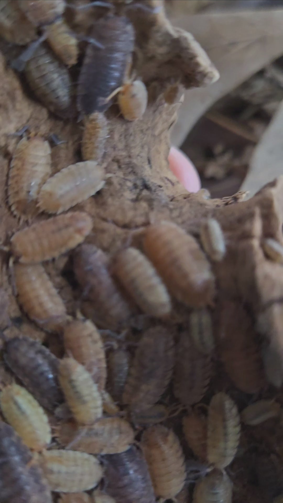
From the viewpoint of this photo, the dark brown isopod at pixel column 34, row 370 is 8cm away.
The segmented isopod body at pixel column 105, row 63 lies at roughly 8cm from the camera.
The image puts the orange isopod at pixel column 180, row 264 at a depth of 8cm.
